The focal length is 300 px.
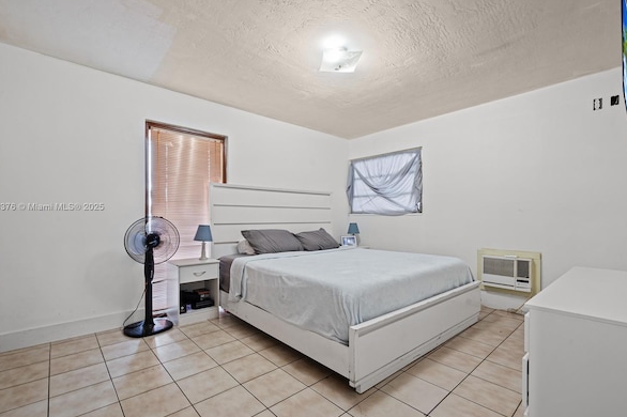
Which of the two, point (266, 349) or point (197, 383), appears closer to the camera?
point (197, 383)

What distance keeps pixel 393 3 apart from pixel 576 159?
254cm

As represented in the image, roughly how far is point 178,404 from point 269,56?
2666 millimetres

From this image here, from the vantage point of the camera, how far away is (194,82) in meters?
3.17

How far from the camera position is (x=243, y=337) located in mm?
2780

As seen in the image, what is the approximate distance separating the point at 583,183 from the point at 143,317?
4709 millimetres

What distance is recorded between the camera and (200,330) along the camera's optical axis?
2.91 metres

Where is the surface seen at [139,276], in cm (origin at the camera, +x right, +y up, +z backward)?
(-183, -71, -312)

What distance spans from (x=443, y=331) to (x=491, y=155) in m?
2.26

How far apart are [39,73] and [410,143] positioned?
14.2 feet

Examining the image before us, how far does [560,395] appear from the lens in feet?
3.39

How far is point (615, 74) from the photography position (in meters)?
2.84

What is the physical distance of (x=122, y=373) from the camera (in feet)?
6.91

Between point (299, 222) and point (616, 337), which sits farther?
point (299, 222)

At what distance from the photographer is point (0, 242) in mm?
2446

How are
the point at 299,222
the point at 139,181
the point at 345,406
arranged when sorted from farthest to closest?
the point at 299,222 > the point at 139,181 > the point at 345,406

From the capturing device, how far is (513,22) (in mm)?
2173

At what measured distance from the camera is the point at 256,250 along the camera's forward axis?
350 centimetres

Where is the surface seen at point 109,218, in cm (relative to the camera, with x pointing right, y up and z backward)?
(-205, -10, -297)

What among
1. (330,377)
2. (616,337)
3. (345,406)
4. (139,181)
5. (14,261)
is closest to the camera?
(616,337)

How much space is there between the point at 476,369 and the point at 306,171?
11.1ft

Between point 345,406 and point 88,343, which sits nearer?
point 345,406

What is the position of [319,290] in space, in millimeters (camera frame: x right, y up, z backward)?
(40, -584, -2138)
